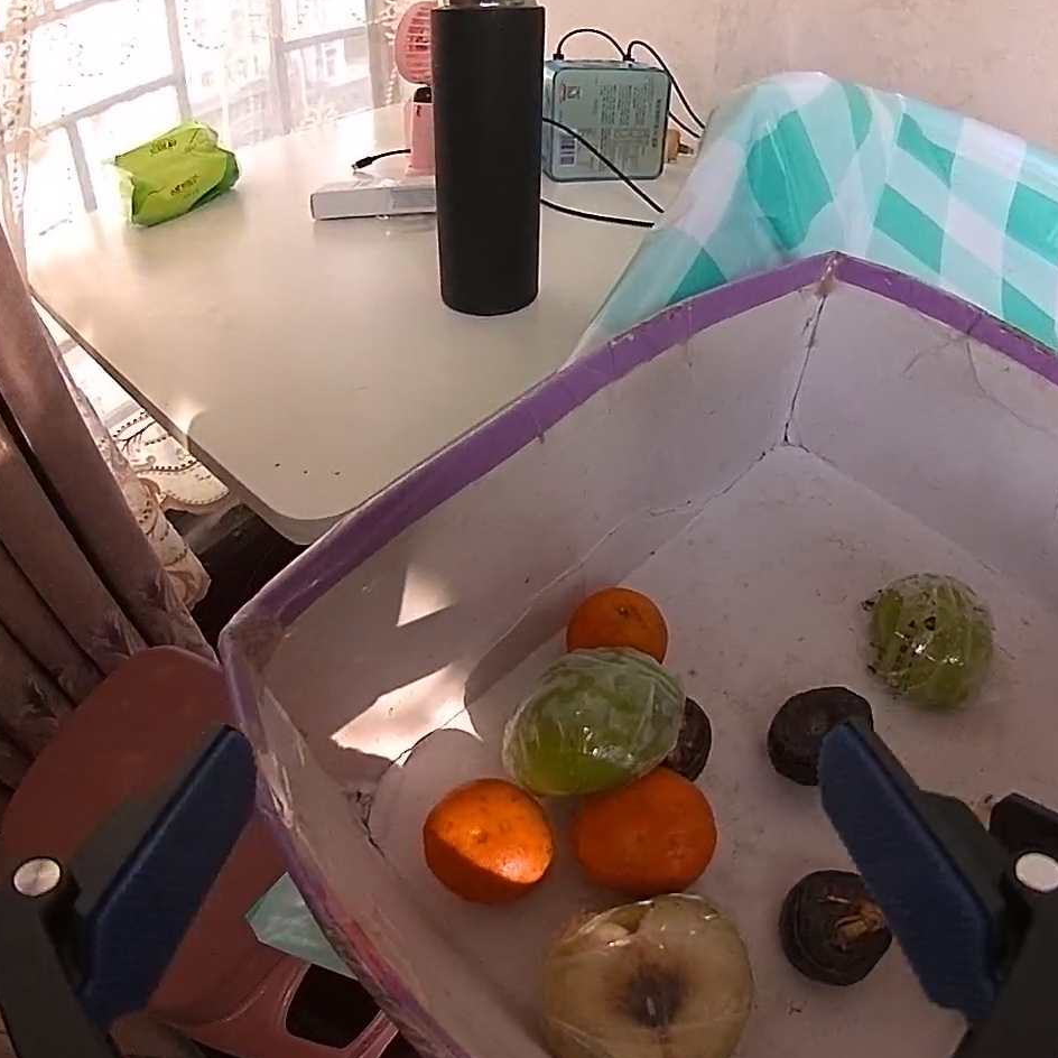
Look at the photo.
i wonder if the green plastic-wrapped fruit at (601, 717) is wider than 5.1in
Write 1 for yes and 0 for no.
0
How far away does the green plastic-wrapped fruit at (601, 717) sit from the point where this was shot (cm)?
20.3cm
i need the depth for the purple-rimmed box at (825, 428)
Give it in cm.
34.3cm
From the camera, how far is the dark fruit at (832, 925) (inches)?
7.1in
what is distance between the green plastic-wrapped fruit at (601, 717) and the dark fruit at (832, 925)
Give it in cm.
10.3cm
